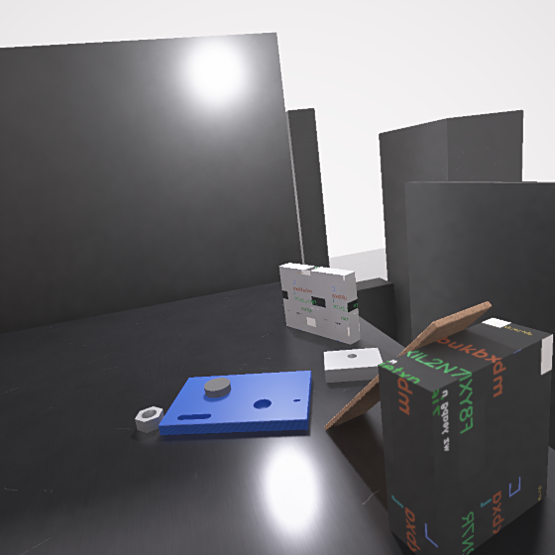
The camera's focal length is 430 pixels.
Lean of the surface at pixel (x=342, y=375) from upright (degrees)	0
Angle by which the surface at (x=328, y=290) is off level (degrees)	90
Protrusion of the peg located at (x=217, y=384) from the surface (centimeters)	0.9
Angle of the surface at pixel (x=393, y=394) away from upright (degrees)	0
